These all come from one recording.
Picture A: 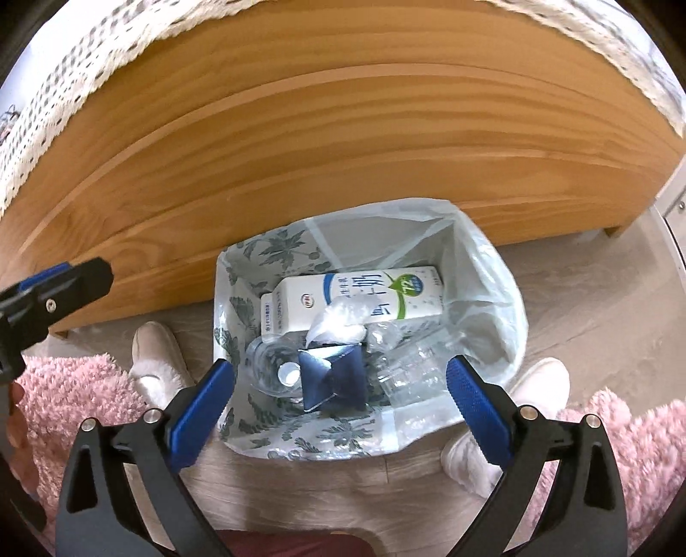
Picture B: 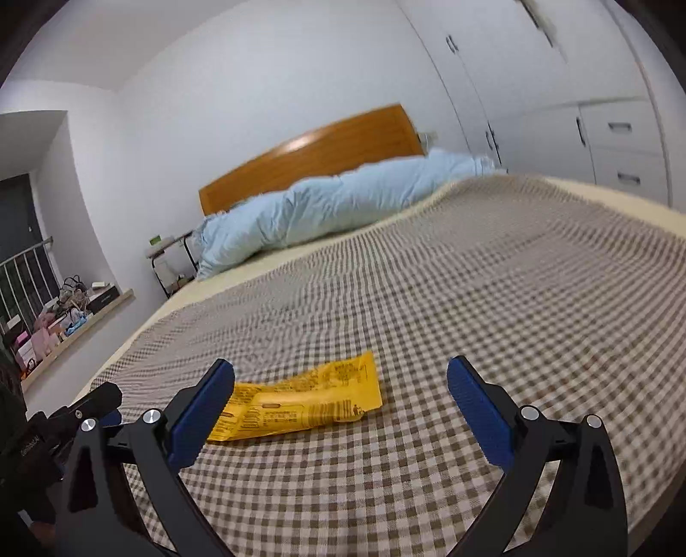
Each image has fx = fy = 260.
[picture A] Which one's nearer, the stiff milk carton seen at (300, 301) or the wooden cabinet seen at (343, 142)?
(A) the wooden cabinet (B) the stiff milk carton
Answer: (A) the wooden cabinet
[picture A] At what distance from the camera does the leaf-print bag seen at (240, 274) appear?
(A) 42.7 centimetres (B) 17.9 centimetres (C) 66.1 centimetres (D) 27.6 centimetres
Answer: (D) 27.6 centimetres
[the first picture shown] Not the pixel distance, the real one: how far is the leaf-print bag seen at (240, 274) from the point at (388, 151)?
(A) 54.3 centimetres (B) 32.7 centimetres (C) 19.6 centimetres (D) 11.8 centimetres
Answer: (C) 19.6 centimetres
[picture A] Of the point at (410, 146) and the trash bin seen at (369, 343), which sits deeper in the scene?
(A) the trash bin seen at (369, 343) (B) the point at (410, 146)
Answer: (A) the trash bin seen at (369, 343)
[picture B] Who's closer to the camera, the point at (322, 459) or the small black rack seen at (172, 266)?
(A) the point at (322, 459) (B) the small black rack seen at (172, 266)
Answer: (A) the point at (322, 459)
